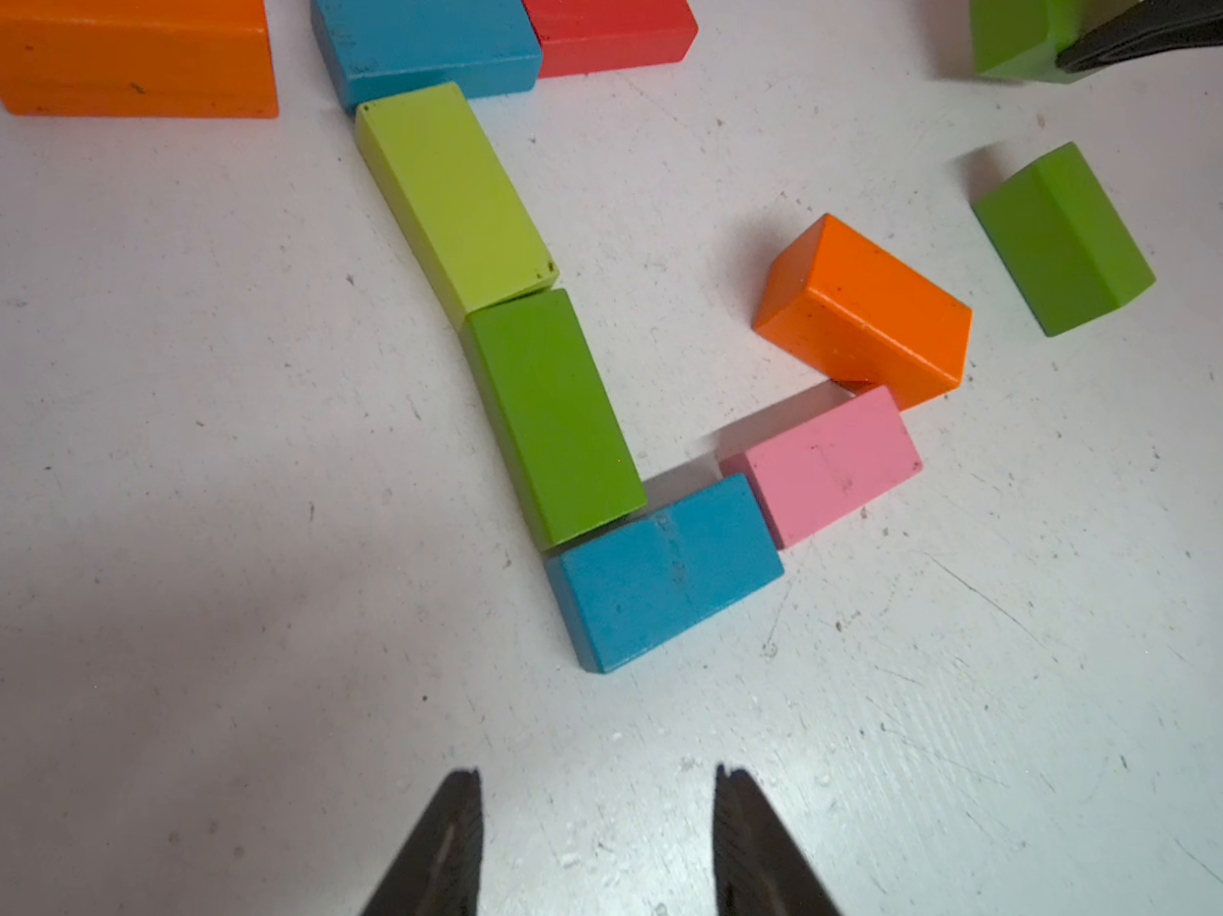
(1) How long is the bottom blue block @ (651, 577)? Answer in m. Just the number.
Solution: 0.060
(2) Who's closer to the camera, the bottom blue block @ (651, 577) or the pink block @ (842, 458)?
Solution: bottom blue block
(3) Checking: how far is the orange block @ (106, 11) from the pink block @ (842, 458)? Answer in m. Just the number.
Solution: 0.208
